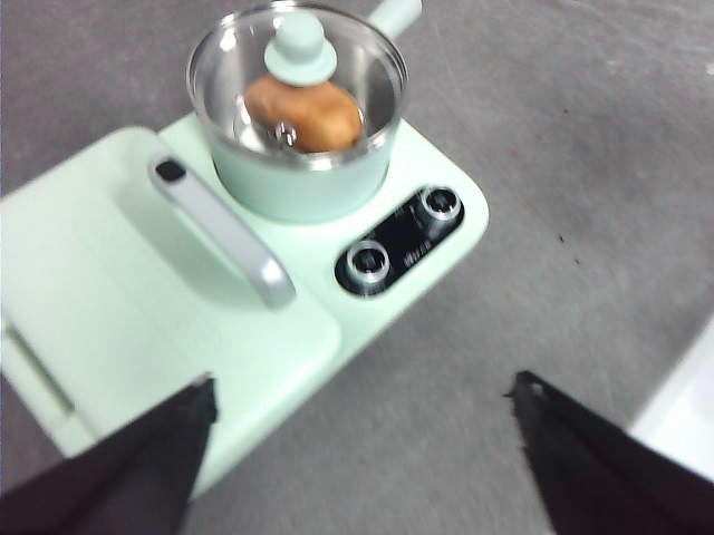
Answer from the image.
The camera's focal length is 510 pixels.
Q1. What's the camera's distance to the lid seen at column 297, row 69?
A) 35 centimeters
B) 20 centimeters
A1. A)

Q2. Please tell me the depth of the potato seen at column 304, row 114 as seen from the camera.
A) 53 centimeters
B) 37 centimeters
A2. B)

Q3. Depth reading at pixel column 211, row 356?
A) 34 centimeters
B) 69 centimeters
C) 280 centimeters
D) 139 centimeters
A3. A)

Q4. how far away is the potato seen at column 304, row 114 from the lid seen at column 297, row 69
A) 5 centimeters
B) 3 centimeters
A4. B)

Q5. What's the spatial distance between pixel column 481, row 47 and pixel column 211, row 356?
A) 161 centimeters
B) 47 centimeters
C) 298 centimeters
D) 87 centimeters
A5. B)

